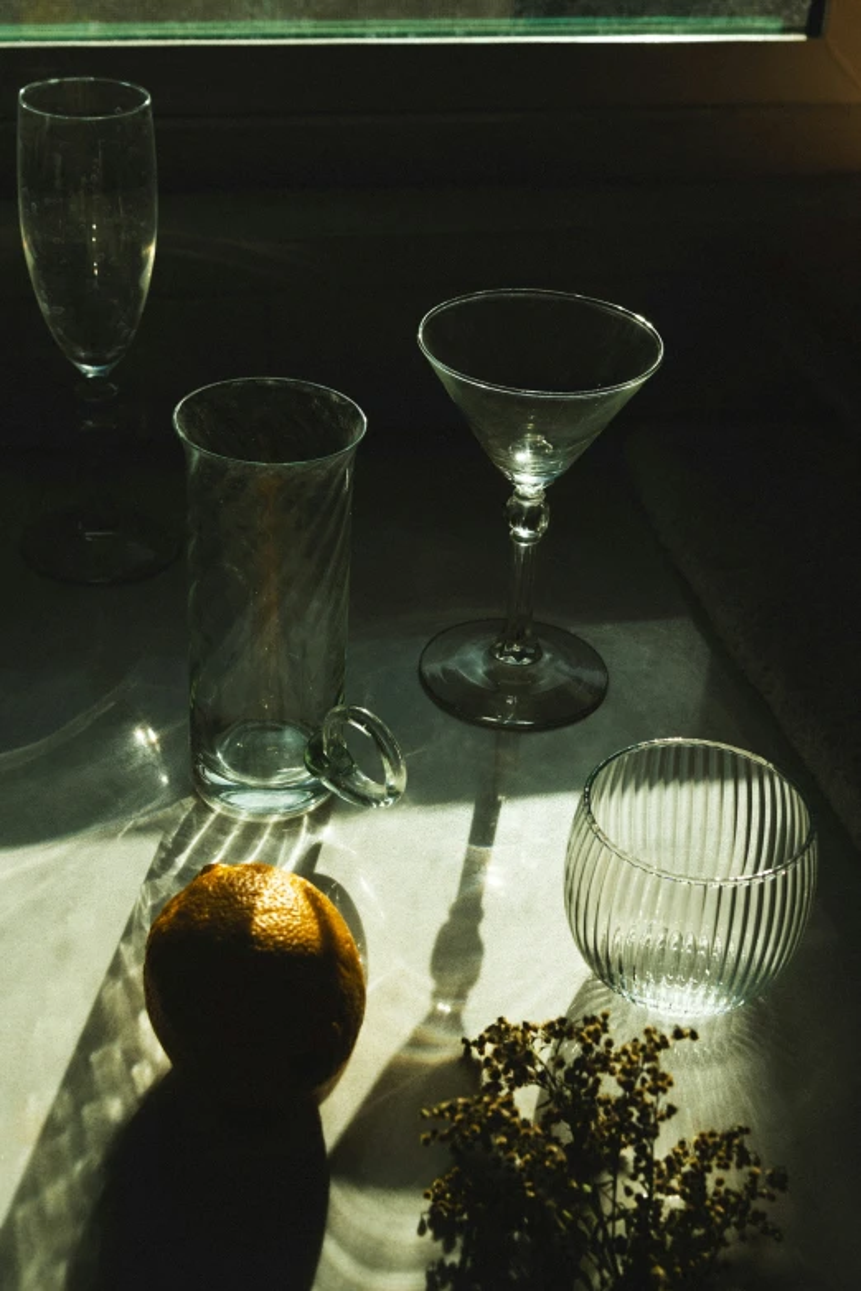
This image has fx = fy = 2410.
[request] The ribbed glass tumbler near column 688, row 874 — how wide is it in reality? In millimetres, please. Number only.
[reply] 90
[request] Which one is deeper in the image, the ribbed glass tumbler near column 688, row 874 or the transparent glassware near column 88, row 295?
[reply] transparent glassware
[request] Length of the straight line joining the cylindrical drinking glass near column 274, row 599 and the orange fruit near column 254, row 983? In millimetres, please. Number only.
[reply] 180
[request] Give the true size of the cylindrical drinking glass near column 274, row 599 along its longest axis. In millimetres, please. Number only.
[reply] 158
